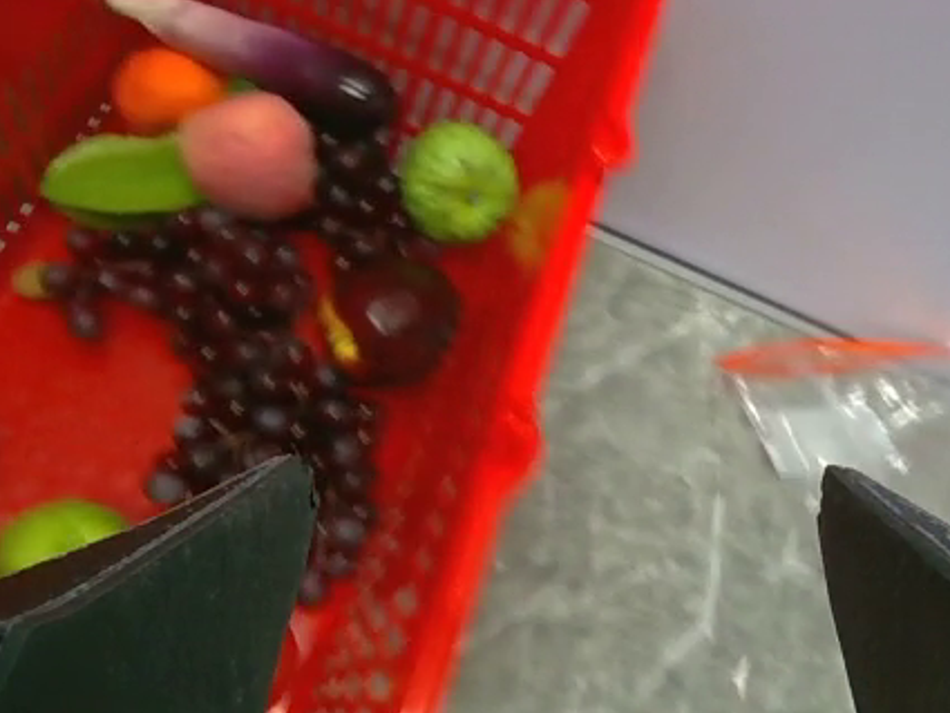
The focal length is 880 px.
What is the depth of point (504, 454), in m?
0.322
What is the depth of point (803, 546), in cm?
64.0
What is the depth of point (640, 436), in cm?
62.9
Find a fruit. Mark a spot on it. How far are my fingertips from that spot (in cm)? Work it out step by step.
Where the fingertips would meet: at (565, 483), depth ~ 14.9 cm
Fruit: at (461, 177), depth ~ 53.2 cm
Forward = object depth - fingertip depth = 53.2 - 14.9 = 38.3 cm
Right of the fingertips ~ -7.8 cm
Down from the fingertips ~ -14.0 cm
Total distance = sqrt(forward**2 + right**2 + down**2) = sqrt(38.3**2 + (-7.8)**2 + (-14.0)**2) = 41.5 cm
